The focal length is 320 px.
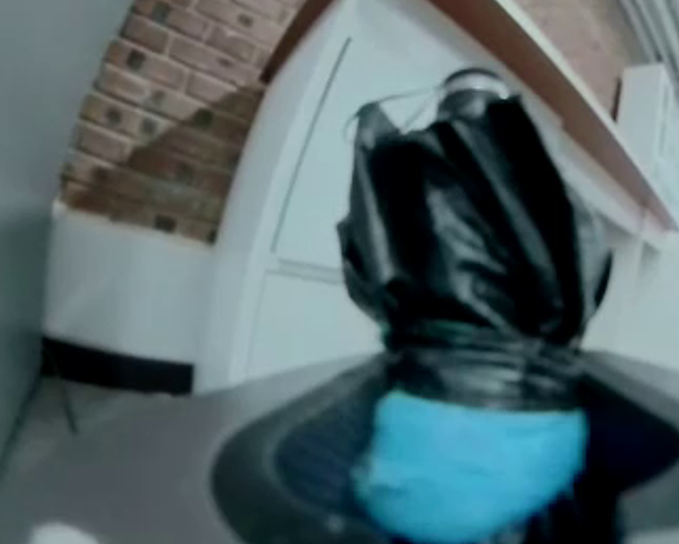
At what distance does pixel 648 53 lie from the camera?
1.317m

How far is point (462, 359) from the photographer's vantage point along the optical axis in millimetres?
78

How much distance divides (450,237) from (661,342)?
1.704m

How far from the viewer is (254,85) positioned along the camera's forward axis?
682 millimetres

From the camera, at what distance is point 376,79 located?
22.5 cm

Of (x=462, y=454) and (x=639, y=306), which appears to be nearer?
(x=462, y=454)

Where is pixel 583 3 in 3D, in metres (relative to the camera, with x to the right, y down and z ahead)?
(1.166, -1.431, 0.935)

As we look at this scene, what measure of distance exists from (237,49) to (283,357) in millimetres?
688

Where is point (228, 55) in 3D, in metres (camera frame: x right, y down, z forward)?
(-0.282, -0.451, 0.643)

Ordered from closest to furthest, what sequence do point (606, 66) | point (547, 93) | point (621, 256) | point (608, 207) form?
point (547, 93) < point (608, 207) < point (621, 256) < point (606, 66)

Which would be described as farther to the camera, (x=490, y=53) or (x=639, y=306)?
(x=639, y=306)

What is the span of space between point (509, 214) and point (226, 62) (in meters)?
0.785

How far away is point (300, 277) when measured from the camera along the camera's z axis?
0.258 metres

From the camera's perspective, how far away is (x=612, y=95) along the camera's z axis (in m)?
1.220

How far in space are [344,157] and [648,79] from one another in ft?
7.011

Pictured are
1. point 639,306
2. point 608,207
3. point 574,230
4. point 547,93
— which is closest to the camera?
point 574,230

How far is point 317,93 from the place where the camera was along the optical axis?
21.7 cm

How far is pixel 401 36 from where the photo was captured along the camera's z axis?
221 mm

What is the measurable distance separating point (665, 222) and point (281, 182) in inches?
40.96

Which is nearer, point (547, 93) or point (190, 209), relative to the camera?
point (547, 93)

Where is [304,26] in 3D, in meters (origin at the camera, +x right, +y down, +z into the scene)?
(-0.068, -0.295, 0.342)

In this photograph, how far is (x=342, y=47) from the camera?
21.1 centimetres

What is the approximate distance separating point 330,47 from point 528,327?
0.234 m
